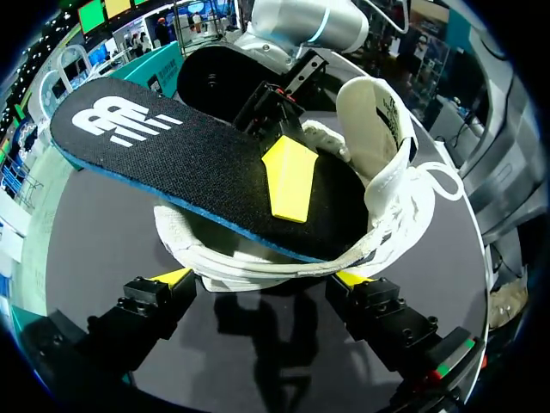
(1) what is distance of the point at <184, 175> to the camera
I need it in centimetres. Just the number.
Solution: 6.7
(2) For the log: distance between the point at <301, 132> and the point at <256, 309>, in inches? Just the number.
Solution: 6.2
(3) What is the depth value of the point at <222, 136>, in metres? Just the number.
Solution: 0.089
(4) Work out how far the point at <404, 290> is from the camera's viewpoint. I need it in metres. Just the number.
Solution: 0.153
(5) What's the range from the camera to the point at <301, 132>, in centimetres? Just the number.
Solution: 10.1
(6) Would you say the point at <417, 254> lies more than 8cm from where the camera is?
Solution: yes
